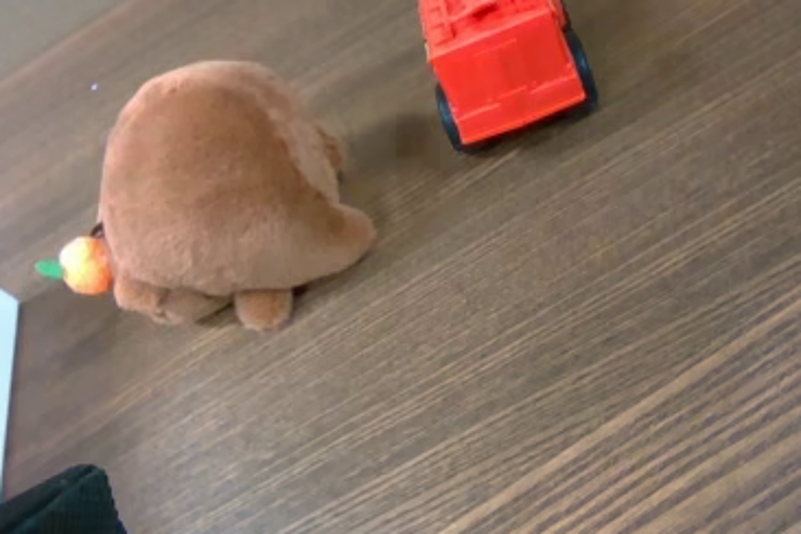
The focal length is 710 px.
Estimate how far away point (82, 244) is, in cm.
29.3
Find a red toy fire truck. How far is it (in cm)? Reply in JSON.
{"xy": [506, 57], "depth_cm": 25.3}
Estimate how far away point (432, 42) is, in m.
0.252
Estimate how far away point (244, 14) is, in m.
0.470
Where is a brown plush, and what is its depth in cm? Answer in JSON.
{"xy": [230, 224], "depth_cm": 25.3}
